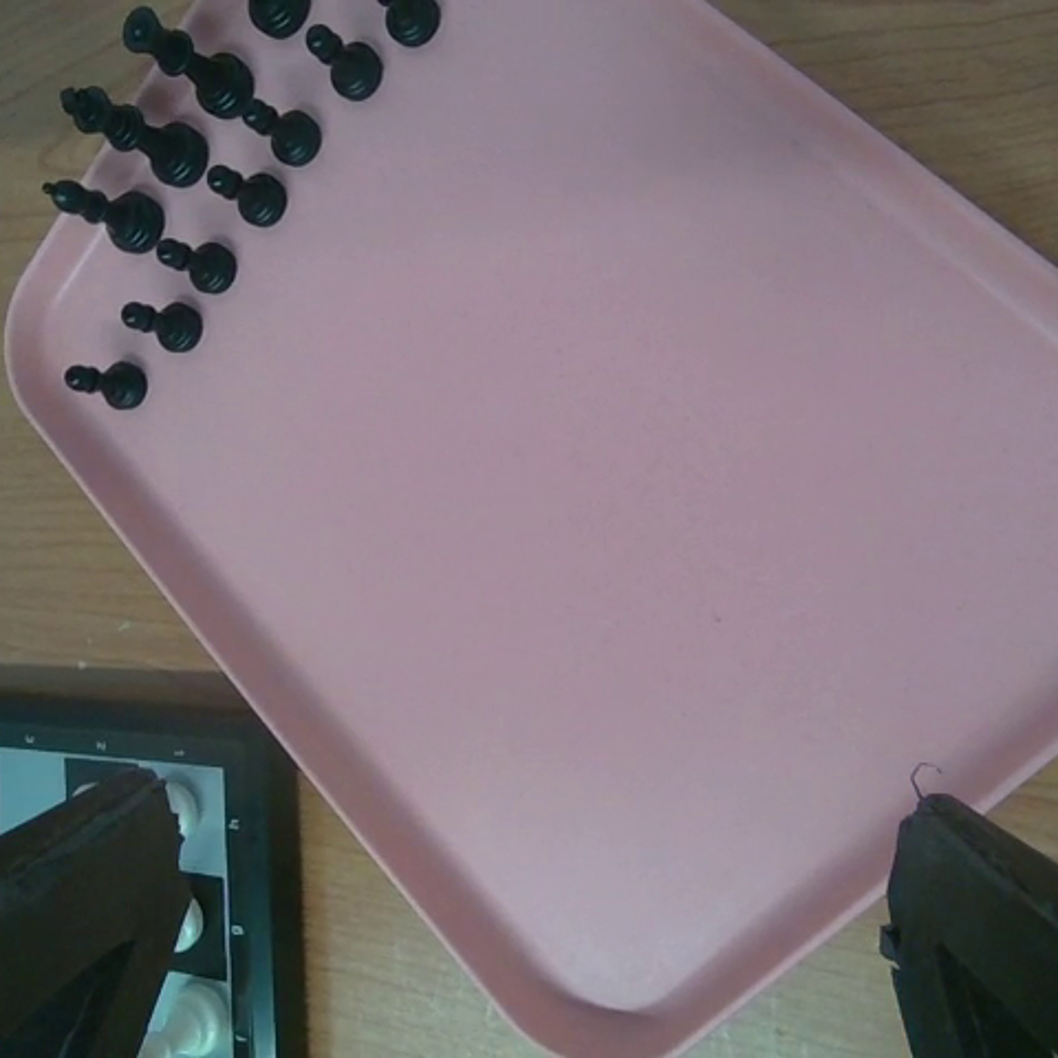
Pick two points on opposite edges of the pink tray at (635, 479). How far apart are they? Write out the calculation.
Actual size ≈ 22.1 cm
Edge pixels: (245, 689), (902, 155)
Size in pixels = √((902 - 245)² + (689 - 155)²) = 847 px
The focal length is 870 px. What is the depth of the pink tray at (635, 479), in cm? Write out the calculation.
Distance from the camera = focal length · actual size / size in pixels = 870 · 22.1 / 847 = 22.7 cm
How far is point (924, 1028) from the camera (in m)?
0.082
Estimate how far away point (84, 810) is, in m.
0.077
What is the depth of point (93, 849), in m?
0.074
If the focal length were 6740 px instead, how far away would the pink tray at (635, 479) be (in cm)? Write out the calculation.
Distance from the camera = focal length · actual size / size in pixels = 6740 · 22.1 / 847 = 175.9 cm
